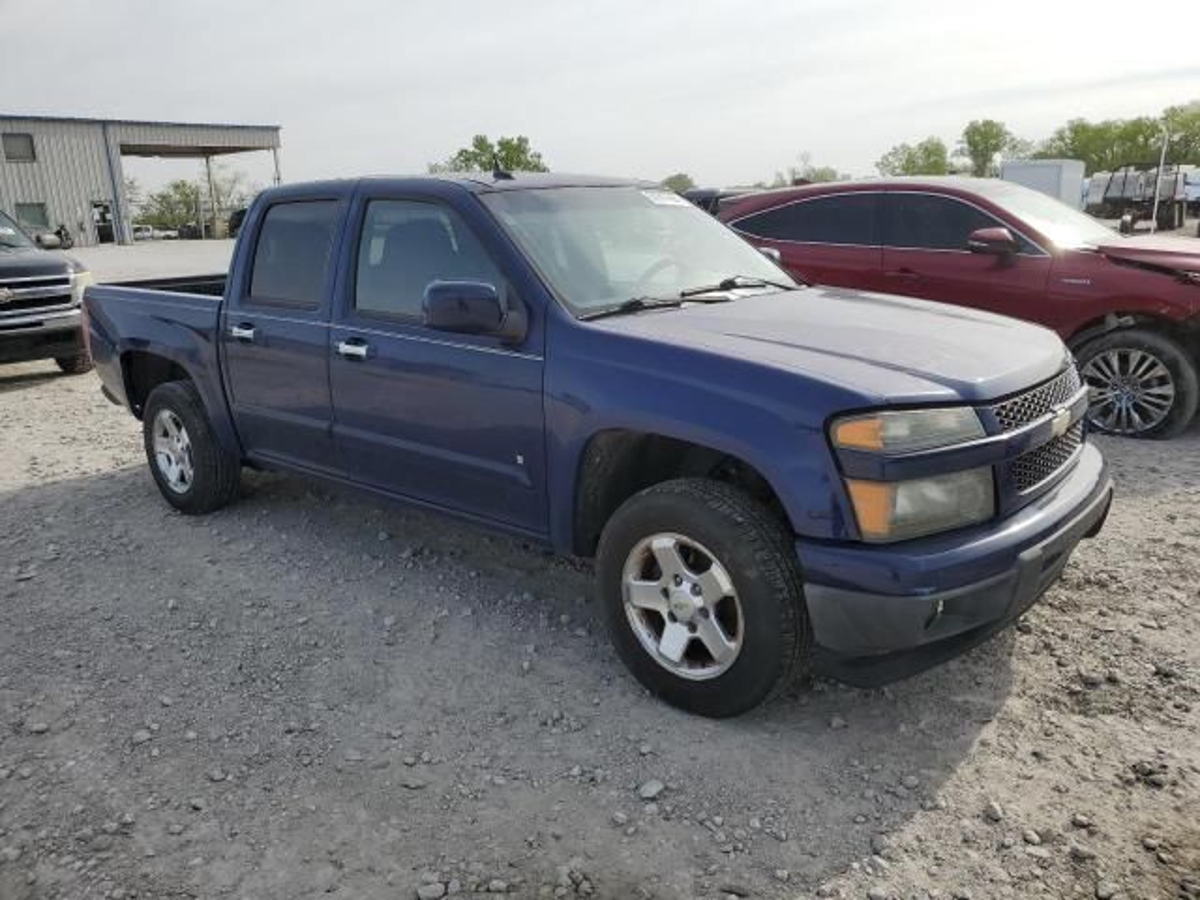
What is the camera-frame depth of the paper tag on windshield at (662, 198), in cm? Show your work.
Edges: (644, 196), (689, 202)
Physical size across the view ≈ 21.0 cm
Size in the image = √((689 − 644)² + (202 − 196)²) = 45 px
Focal length ≈ 960 px
Distance = focal length × physical size / size in the image = 960 × 21.0 / 45 = 448.0 cm
